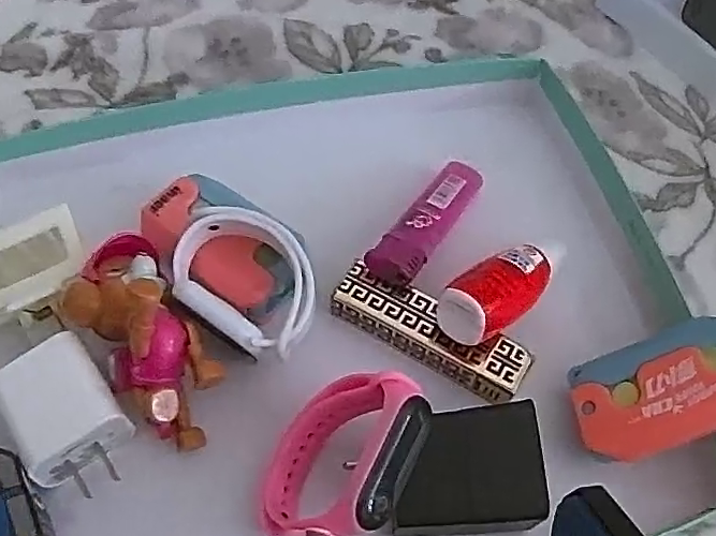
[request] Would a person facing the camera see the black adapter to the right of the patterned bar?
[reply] No.
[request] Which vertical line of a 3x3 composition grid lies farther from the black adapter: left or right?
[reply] Left.
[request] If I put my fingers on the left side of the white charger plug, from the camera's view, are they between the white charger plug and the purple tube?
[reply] No.
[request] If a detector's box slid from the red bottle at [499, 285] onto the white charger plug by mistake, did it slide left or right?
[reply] Left.
